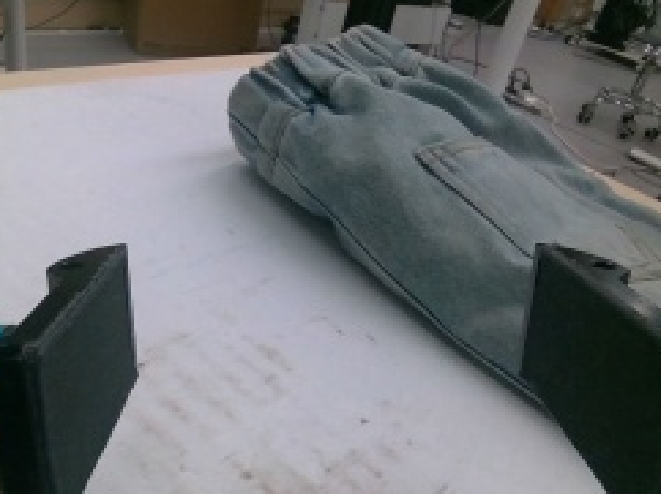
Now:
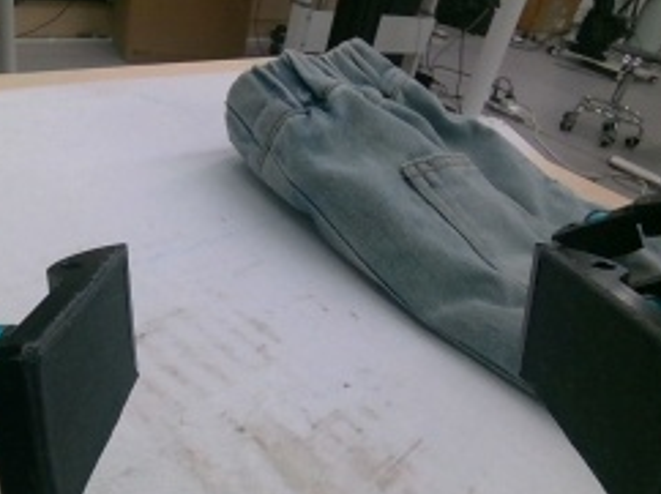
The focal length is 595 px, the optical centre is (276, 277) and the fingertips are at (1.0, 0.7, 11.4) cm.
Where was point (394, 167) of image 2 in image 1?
[410, 154]
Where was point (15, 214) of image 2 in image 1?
[7, 226]
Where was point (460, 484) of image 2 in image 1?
out of view
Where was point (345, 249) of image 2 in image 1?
[365, 258]
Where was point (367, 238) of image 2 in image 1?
[388, 242]
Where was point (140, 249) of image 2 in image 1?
[141, 265]
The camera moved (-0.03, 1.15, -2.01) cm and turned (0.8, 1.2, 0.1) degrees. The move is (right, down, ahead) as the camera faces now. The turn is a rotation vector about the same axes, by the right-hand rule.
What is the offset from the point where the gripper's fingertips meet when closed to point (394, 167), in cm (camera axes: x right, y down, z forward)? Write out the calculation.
Same point in image 1: (410, 154)
Lens distortion: small
Without the rotation = (410, 154) rotated by (-0.8, -1.2, -0.1) degrees = (396, 163)
Shift in y = 163 - 167 = -4 px, too small to triangulate
Depth ≈ 31.0 cm
Right of the camera = (x - centre x) · depth / focal length = (394 - 276) · 31.0 / 595 = 6.1 cm
Down from the camera = (y - centre y) · depth / focal length = (167 - 277) · 31.0 / 595 = -5.7 cm
Offset = (right, down, depth) - fingertips = (6.1, -5.7, 31.0) - (1.0, 0.7, 11.4) = (5.1, -6.4, 19.6) cm
Between the fingers? no
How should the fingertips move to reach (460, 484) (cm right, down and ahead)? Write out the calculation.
Same point in image 1: out of view, so can't triangulate
Depth ≈ 19.8 cm
Right of the camera = (x - centre x) · depth / focal length = (460 - 276) · 19.8 / 595 = 6.1 cm
Down from the camera = (y - centre y) · depth / focal length = (484 - 277) · 19.8 / 595 = 6.9 cm
Offset = (right, down, depth) - fingertips = (6.1, 6.9, 19.8) - (1.0, 0.7, 11.4) = (5.1, 6.2, 8.4) cm
Between the fingers? no
